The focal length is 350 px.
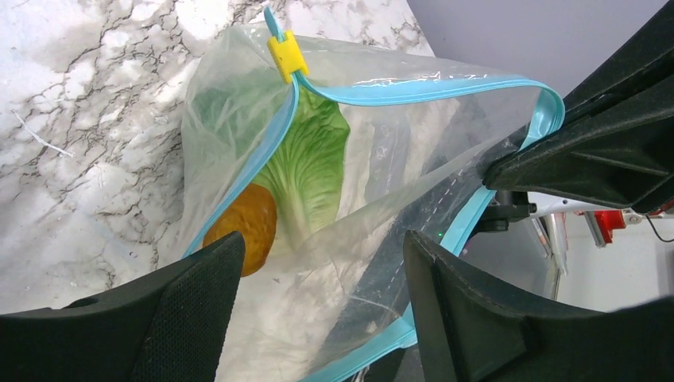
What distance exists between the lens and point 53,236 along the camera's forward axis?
0.23 metres

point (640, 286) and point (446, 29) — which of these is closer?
point (446, 29)

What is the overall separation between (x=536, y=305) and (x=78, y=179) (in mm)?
296

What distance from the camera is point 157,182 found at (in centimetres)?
28.6

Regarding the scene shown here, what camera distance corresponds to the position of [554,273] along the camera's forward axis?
910mm

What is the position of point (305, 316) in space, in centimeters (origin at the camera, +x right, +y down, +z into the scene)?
(-3.7, 12.9, 36.6)

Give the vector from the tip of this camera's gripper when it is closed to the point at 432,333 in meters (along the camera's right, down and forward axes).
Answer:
(0.036, 0.025, -0.042)

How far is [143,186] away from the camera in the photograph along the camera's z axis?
0.28 metres

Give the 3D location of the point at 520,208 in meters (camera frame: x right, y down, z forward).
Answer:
(0.224, 0.016, 0.424)

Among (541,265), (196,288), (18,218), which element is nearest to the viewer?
(196,288)

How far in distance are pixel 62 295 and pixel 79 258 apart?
0.03m

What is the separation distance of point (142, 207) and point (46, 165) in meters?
0.07

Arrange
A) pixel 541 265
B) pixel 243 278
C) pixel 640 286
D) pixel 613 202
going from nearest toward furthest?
pixel 613 202
pixel 243 278
pixel 541 265
pixel 640 286

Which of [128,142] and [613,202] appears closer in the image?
[613,202]

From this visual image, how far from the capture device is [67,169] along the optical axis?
24.6 centimetres

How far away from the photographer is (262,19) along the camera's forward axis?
1.258 feet

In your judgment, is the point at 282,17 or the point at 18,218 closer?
the point at 18,218

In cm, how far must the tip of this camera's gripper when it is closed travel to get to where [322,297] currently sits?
25.5

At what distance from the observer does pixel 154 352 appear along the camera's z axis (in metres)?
0.08

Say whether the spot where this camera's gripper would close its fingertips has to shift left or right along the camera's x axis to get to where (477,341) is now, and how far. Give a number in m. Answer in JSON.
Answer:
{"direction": "right", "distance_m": 0.037}

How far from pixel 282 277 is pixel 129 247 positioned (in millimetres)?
144

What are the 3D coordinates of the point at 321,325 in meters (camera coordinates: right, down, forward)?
(-0.021, 0.143, 0.378)

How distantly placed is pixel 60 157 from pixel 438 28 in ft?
2.08

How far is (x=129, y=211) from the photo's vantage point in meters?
0.27

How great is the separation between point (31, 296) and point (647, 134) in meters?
0.36

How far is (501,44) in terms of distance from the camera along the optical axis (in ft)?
2.04

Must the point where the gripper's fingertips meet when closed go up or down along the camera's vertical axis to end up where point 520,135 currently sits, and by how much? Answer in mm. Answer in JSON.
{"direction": "up", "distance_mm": 44}
